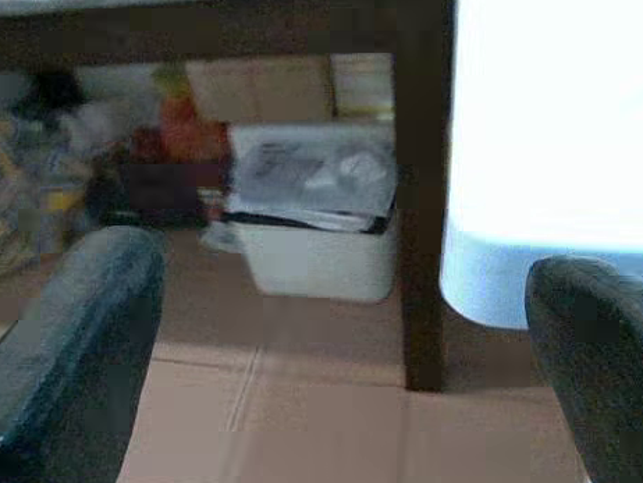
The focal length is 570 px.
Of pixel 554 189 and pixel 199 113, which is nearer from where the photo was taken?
pixel 554 189

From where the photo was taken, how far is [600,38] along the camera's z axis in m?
0.32

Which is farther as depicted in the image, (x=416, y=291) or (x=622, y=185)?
(x=416, y=291)

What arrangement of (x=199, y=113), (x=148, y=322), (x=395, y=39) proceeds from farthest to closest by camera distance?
(x=199, y=113), (x=395, y=39), (x=148, y=322)

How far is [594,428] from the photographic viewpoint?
8.3 centimetres

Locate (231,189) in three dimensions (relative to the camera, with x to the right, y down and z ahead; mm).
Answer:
(-166, -95, 1055)

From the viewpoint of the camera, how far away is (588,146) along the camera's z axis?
0.757 feet

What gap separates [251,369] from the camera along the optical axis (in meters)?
1.04

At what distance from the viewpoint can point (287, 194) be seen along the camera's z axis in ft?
3.35

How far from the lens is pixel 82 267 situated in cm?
8.1

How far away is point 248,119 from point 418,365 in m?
0.60

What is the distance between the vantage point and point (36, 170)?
1245mm

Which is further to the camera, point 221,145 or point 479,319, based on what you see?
point 221,145

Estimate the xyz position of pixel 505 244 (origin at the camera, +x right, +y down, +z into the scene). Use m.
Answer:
(0.061, 0.001, 0.190)

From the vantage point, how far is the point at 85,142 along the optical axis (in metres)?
1.30

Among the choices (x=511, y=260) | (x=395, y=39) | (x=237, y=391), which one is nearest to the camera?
(x=511, y=260)

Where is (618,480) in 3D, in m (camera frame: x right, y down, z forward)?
(0.040, 0.032, 0.078)

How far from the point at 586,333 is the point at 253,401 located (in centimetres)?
95.5

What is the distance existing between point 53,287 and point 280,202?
93.5 centimetres

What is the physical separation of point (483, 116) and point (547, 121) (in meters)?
0.03

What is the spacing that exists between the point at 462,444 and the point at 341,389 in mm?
217

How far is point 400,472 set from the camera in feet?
2.83

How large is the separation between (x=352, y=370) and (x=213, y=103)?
605 millimetres
